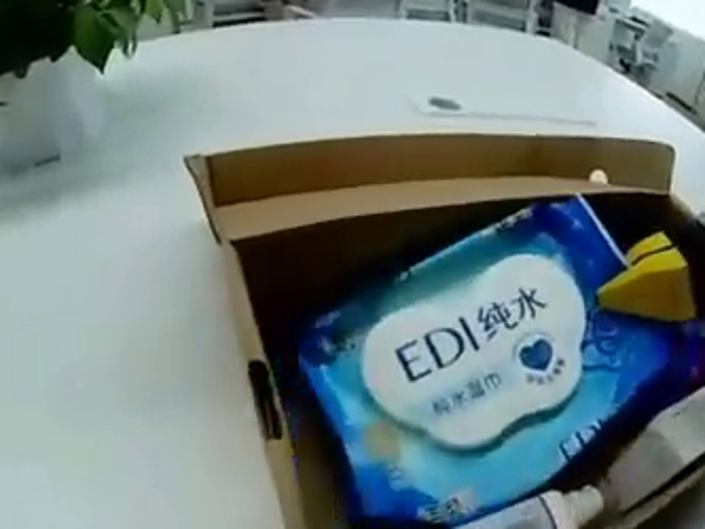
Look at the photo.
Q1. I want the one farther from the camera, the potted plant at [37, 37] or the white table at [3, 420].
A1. potted plant

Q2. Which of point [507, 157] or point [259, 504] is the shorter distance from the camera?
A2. point [259, 504]

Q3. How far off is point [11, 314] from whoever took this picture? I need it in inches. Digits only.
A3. 10.1

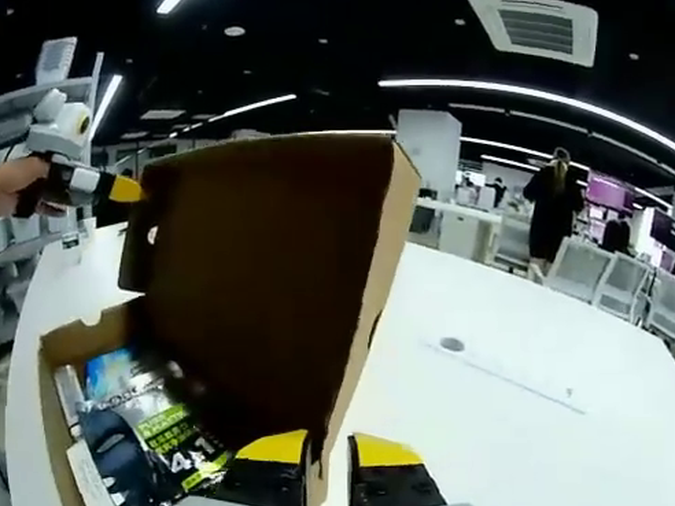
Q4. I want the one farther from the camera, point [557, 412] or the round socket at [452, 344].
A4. round socket at [452, 344]

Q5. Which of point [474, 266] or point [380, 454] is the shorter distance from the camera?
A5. point [380, 454]

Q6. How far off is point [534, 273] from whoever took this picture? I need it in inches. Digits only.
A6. 70.0

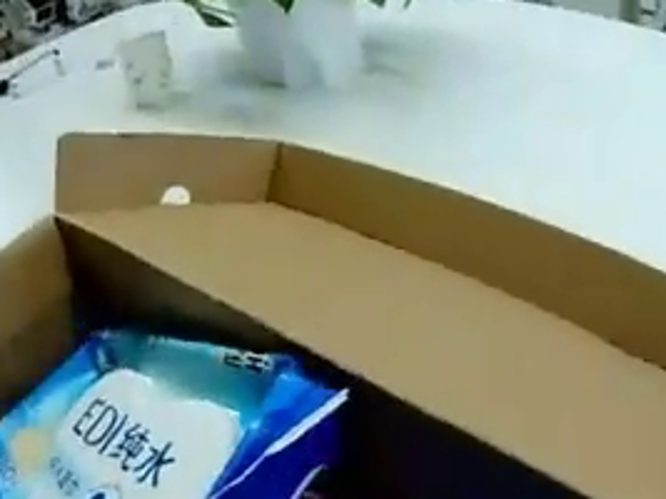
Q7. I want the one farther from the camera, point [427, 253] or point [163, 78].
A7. point [163, 78]

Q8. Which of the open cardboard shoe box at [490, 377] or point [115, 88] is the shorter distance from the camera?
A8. open cardboard shoe box at [490, 377]

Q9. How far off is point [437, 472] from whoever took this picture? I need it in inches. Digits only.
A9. 4.9

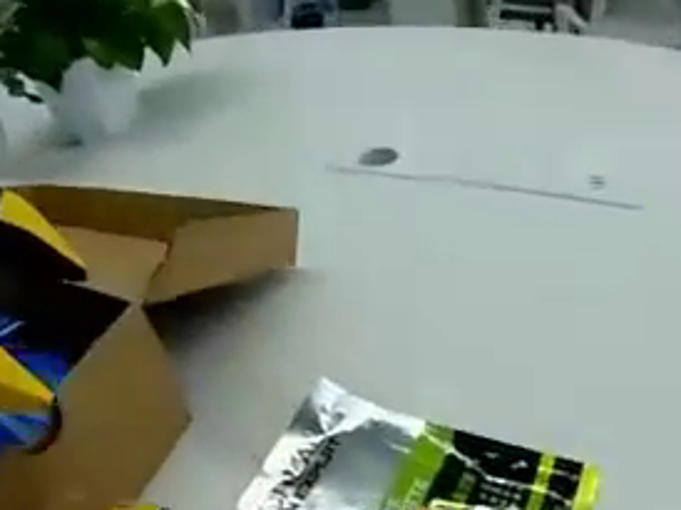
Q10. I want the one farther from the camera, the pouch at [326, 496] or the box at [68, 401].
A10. pouch

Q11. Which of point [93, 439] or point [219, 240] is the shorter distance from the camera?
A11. point [93, 439]

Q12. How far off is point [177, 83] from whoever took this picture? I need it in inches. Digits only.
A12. 34.6

